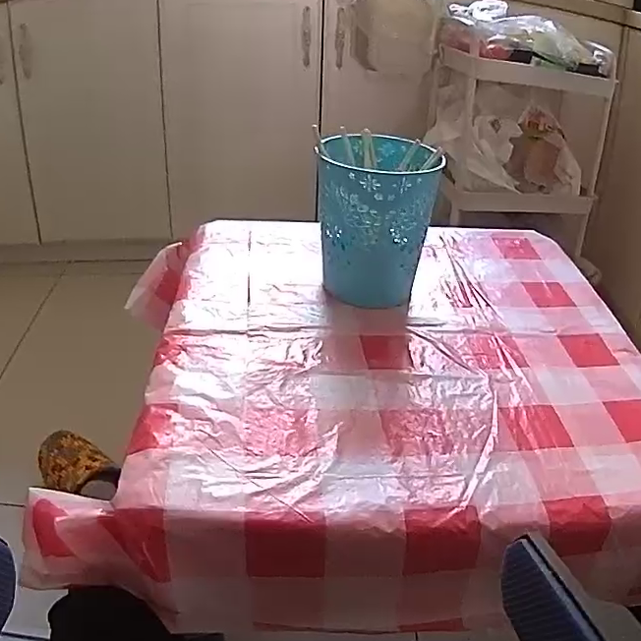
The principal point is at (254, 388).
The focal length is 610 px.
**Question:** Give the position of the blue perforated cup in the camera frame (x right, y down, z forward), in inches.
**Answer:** 4.8, -5.6, 22.4

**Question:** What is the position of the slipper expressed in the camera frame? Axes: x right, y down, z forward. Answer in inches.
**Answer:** -11.1, 6.0, 37.0

